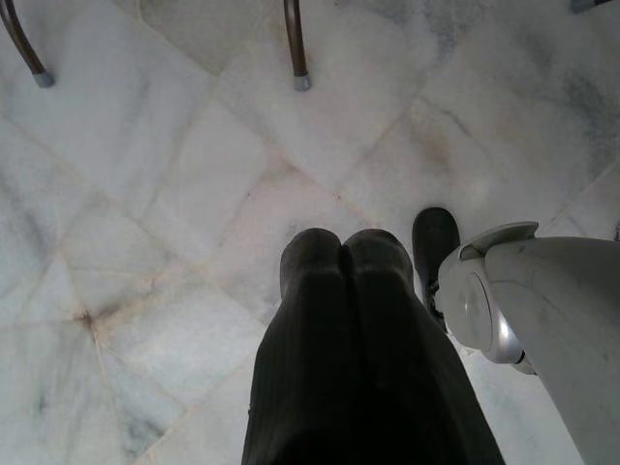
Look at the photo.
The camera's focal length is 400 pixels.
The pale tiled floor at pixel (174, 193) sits 669 mm from the camera.
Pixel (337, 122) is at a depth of 625 mm.
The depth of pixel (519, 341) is 225 mm.
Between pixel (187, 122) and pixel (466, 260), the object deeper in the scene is pixel (187, 122).
